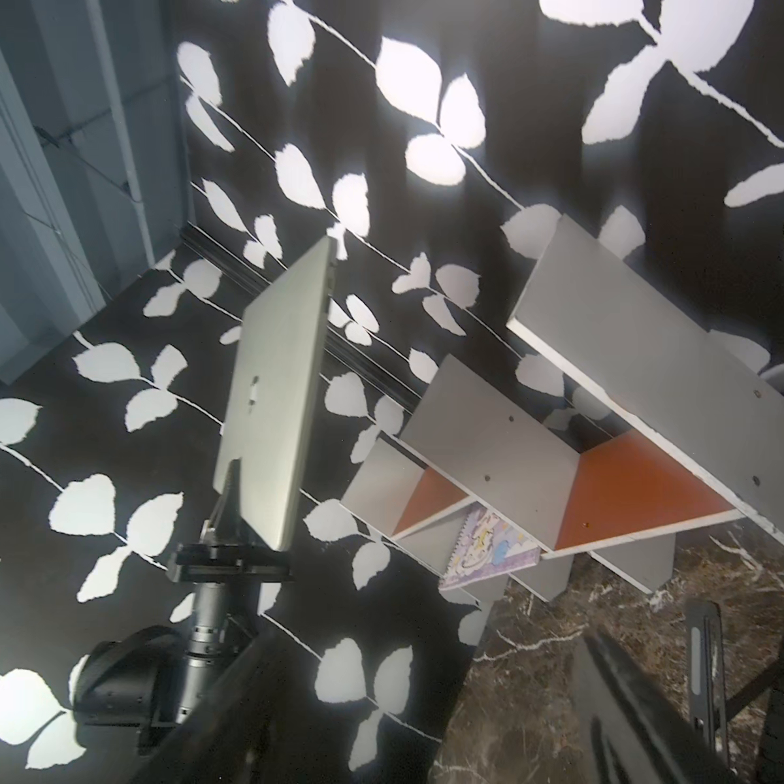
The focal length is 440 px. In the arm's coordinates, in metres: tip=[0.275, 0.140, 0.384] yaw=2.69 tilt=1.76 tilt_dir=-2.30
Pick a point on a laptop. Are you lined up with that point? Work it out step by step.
Laptop: at (273, 408)
Spot straight below the gripper: right of the picture
Error right in the picture: about -0.058 m
Error up in the picture: about 0.248 m
Picture right, in the arm's axes = (cos(yaw), sin(yaw)) = (cos(2.69), sin(2.69)) = (-0.900, 0.436)
Picture up, in the arm's axes = (-sin(yaw), cos(yaw)) = (-0.436, -0.900)
Move = error right * picture right + error up * picture up = -0.058 * (-0.900, 0.436) + 0.248 * (-0.436, -0.900) = (-0.056, -0.248) m
Target = tip + move = (0.275, 0.140) + (-0.056, -0.248) = (0.219, -0.108) m
Distance to move = sqrt((-0.056)^2 + (-0.248)^2) = 0.254 m
Lined up (within 0.02 m)? 0.254 >= 0.02, so no
